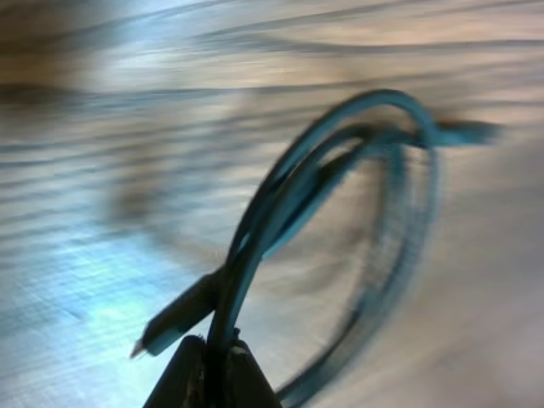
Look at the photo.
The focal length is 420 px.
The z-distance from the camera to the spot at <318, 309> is 0.18 metres.
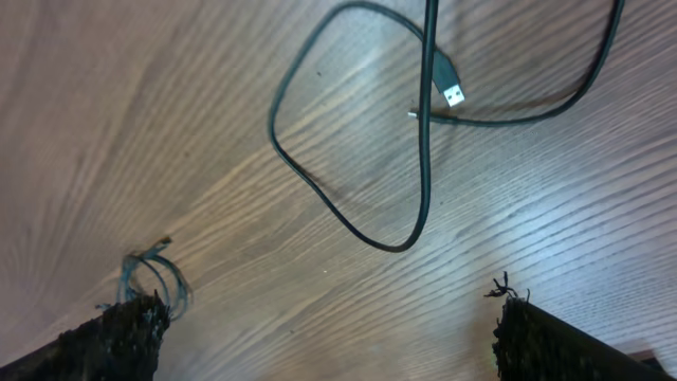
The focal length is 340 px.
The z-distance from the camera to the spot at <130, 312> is 0.08 metres.
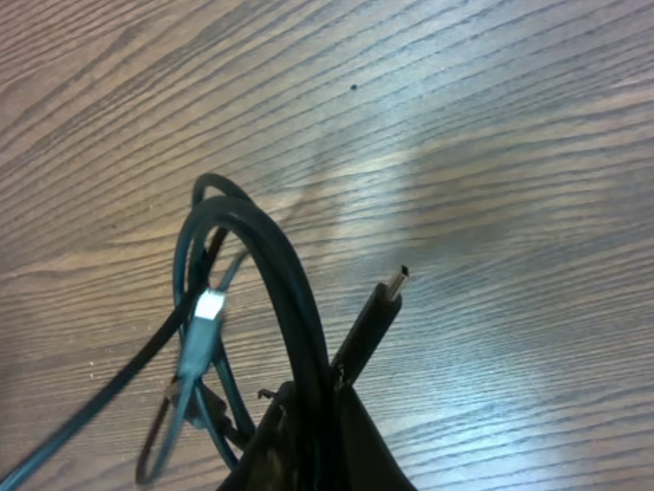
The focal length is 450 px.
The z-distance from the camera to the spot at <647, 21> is 0.21 metres.
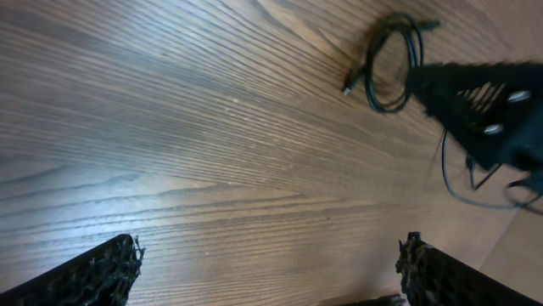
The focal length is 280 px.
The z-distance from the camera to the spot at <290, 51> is 0.24 metres.
